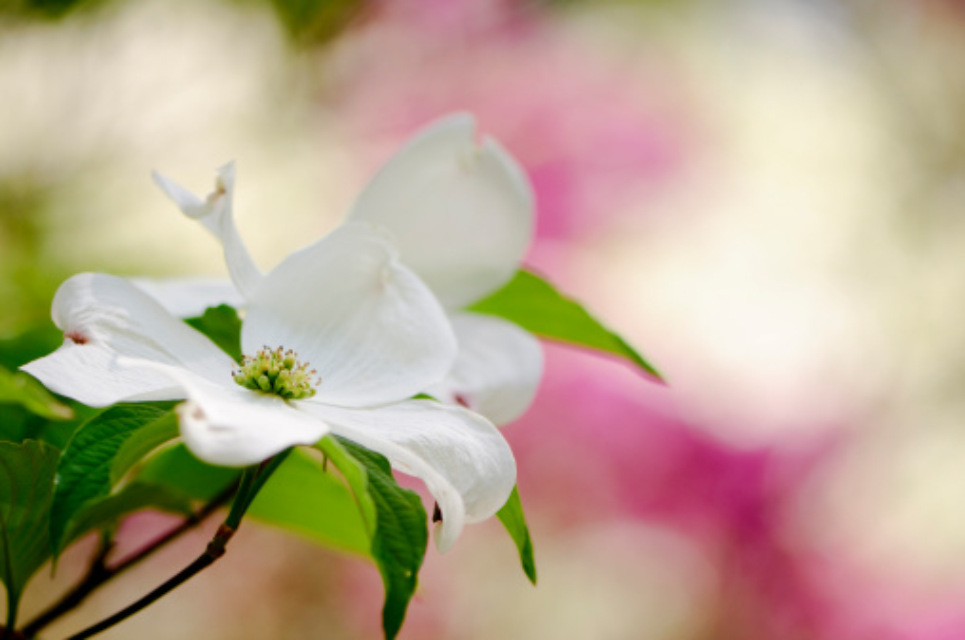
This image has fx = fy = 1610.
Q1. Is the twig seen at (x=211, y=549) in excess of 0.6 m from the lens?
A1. no

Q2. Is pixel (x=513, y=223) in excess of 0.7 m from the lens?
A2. no

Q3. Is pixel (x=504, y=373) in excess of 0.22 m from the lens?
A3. yes

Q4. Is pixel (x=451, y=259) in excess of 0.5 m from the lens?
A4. no

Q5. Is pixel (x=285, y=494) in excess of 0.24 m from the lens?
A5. yes

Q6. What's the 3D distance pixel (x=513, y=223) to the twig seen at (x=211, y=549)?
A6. 4.7 in

